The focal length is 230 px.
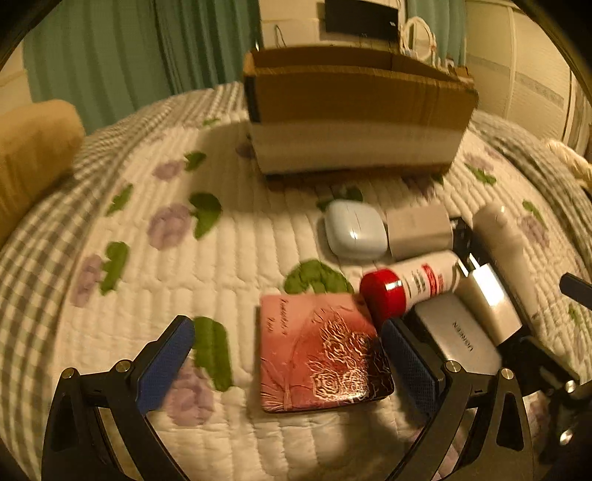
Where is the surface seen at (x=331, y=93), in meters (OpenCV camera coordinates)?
(0.031, -0.110, 0.126)

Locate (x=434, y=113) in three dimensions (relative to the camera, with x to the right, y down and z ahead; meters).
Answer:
(0.125, -0.118, 0.136)

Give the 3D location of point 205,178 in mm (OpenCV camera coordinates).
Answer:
(-81, -74, 206)

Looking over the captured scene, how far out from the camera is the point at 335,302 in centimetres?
13.5

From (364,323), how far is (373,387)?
0.128 feet

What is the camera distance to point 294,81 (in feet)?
0.390

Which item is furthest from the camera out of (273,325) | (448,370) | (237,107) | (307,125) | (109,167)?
(237,107)

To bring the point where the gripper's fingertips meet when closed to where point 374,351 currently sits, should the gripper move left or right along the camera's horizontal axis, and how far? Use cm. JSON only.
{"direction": "right", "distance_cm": 4.7}

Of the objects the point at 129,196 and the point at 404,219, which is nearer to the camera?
the point at 404,219

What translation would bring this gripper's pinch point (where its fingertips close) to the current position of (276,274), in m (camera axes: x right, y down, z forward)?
(-0.007, -0.021, 0.022)

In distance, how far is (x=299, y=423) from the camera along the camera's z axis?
0.301 feet

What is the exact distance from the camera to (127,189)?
0.194 m

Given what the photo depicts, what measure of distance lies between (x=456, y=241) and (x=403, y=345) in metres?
0.112

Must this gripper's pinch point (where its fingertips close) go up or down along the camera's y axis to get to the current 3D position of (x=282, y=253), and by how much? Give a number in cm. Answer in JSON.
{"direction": "up", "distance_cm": 3.5}

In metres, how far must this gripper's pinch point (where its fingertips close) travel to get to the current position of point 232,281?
0.042

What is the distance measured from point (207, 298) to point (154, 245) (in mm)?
64

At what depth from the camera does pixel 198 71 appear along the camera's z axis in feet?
4.910

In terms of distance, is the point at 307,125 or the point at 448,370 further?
the point at 307,125

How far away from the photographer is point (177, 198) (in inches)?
7.34

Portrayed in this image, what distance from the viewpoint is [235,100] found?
363 mm

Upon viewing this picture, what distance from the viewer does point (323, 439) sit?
0.085m

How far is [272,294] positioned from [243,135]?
0.220m

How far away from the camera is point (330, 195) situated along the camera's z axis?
0.202 meters

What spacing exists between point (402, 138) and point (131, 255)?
0.787 ft

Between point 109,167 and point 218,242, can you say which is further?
point 109,167

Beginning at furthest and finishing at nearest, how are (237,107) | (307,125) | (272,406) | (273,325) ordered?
(237,107) → (307,125) → (273,325) → (272,406)

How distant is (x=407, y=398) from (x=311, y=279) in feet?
0.327
